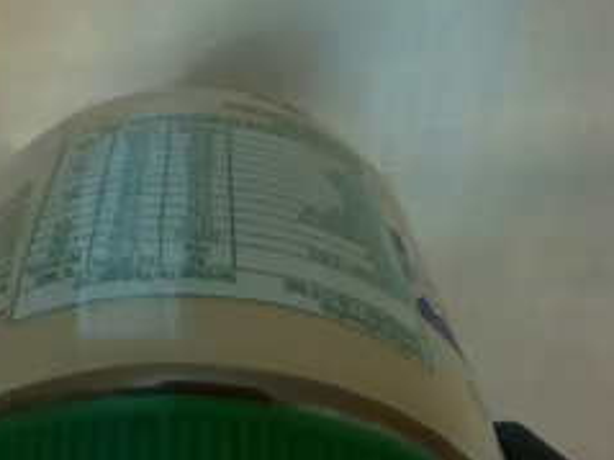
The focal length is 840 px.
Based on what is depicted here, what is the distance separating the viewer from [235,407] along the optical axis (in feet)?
0.211

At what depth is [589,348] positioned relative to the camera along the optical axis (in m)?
0.218

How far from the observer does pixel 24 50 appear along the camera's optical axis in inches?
7.93

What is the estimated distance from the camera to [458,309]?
0.215 m

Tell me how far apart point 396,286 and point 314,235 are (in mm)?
10

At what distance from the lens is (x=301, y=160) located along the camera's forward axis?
0.098 metres

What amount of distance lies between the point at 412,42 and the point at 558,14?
35 mm

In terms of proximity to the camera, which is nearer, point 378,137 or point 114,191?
point 114,191

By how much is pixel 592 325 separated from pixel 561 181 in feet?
0.120

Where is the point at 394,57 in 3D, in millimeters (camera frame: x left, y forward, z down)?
(-21, 205, -42)

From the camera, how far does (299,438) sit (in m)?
0.064

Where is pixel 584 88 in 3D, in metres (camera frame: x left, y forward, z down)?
(-0.066, 0.208, -0.035)

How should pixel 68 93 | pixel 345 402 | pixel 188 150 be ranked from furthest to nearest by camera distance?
pixel 68 93, pixel 188 150, pixel 345 402

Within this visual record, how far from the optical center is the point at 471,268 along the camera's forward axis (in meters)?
0.214

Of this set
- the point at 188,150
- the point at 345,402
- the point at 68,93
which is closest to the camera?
the point at 345,402

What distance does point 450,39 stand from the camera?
0.673 feet

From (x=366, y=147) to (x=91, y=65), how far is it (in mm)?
72

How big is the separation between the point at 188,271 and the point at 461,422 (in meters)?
0.028

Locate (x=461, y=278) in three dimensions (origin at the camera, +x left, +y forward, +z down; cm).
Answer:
(-3.7, 21.4, 1.2)

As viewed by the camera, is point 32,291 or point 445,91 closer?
point 32,291

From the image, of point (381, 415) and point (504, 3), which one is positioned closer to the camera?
point (381, 415)

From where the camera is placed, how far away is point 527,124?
0.209 metres
